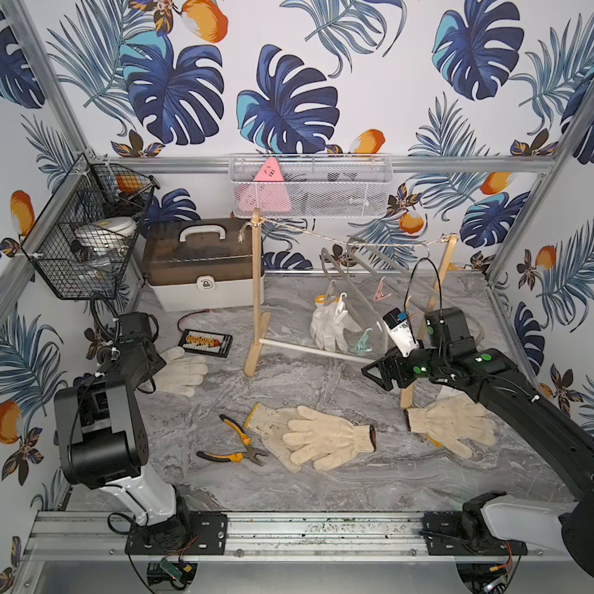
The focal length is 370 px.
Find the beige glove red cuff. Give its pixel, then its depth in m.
(325, 441), 0.874 m
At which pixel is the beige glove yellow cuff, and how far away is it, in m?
(272, 422), 0.906 m
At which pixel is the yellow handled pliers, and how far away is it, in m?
(249, 452), 0.858 m
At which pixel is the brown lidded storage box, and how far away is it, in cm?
(193, 263), 97.3 cm
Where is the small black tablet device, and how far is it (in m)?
(192, 340), 1.042 m
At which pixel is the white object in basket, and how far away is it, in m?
(107, 235), 0.815 m
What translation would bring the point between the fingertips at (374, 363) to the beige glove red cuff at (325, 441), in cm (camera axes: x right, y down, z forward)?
-10.4, 19.4, 5.9
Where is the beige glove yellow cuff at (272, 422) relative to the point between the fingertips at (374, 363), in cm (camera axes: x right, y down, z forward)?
-23.0, 15.9, 9.1
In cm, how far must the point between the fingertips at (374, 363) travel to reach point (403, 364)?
10.6
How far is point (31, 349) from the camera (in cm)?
77.1
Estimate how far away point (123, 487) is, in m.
0.520
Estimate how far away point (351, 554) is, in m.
0.750
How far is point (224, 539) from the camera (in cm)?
75.1
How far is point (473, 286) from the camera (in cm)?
120.7
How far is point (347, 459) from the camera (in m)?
0.852
